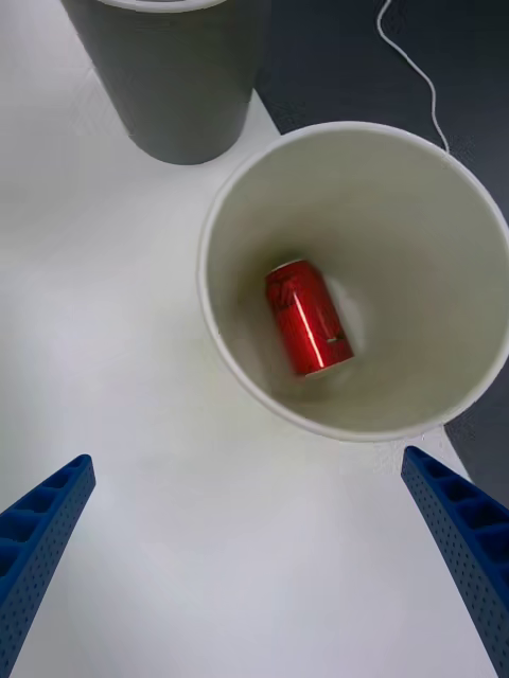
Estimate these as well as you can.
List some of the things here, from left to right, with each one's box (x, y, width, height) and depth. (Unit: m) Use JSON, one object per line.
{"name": "gray bucket", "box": [62, 0, 208, 164], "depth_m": 0.363}
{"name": "white bucket", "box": [198, 122, 311, 319], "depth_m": 0.355}
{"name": "red soda can", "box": [266, 261, 88, 115], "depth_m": 0.412}

